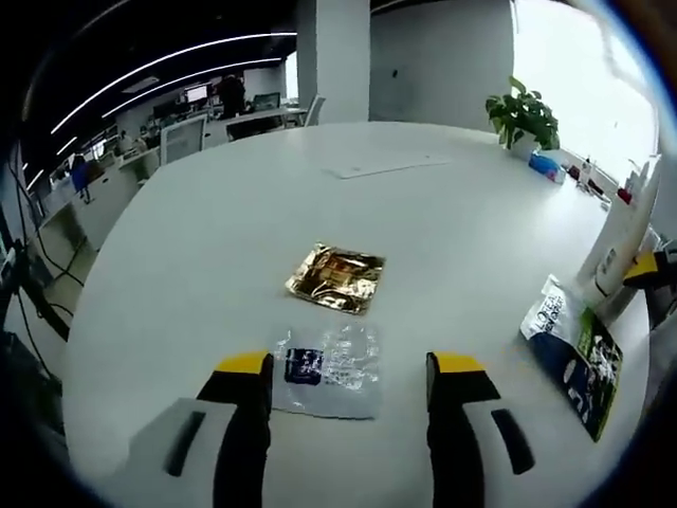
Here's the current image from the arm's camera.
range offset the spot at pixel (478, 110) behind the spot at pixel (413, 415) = 1701 mm
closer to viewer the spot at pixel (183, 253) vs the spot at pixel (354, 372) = the spot at pixel (354, 372)
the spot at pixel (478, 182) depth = 350 mm
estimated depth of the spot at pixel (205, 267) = 184 mm
